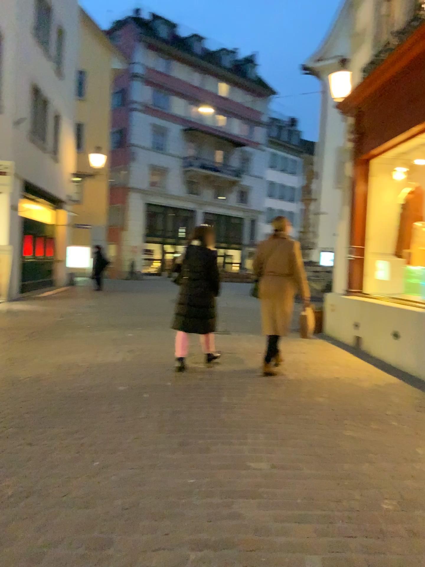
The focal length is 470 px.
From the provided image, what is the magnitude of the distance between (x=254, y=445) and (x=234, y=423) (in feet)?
1.40

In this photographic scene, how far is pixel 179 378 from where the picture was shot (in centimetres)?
472

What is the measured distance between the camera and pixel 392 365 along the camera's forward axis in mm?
4930

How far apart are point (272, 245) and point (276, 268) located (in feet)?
0.81

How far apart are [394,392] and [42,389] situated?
10.4ft

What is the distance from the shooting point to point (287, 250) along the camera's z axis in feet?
16.2

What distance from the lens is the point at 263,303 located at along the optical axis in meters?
4.95

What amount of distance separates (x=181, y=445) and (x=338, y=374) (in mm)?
2393

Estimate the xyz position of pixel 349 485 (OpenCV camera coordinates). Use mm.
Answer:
(735, 1105, 2502)

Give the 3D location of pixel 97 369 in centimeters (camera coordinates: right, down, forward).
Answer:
(-120, 98, 496)

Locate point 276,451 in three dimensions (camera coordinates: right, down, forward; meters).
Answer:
(0.41, 1.09, 2.93)

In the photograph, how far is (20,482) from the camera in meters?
2.52

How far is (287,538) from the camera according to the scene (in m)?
2.04

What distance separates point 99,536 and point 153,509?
29 centimetres

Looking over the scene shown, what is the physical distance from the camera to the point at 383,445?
302 centimetres

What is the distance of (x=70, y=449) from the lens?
2.96m

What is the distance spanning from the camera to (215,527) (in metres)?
2.12
